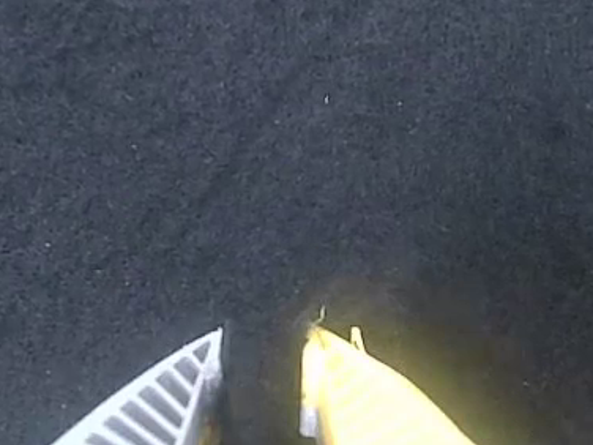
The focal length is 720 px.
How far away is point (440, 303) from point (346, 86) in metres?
0.057

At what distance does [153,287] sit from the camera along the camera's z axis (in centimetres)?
15.9

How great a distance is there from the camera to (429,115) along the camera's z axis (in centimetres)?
17.5

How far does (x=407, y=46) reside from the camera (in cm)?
17.5

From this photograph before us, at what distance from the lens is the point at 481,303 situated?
0.175 m

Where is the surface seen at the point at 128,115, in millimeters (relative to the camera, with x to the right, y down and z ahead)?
(-37, -23, 161)

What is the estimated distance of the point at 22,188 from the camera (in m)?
0.155

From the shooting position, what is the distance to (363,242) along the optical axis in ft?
0.557

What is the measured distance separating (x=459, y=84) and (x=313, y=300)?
0.211 ft

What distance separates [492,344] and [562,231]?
3.4 centimetres

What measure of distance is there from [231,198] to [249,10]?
44 millimetres

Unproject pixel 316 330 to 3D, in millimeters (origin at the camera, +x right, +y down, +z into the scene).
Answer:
(4, 24, 160)

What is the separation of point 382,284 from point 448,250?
0.019 m

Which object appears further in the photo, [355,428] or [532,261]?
[532,261]

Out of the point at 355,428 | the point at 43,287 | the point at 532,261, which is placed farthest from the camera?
the point at 532,261

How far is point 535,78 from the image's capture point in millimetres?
182

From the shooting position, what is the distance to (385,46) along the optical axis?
0.174m

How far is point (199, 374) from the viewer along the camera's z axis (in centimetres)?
12.0

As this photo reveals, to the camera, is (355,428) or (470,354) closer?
(355,428)

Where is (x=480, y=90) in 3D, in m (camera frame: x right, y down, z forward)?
(0.045, -0.033, 0.179)

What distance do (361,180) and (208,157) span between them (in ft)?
0.119

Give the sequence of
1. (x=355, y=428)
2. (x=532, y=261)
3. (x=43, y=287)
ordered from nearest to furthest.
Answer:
(x=355, y=428) < (x=43, y=287) < (x=532, y=261)
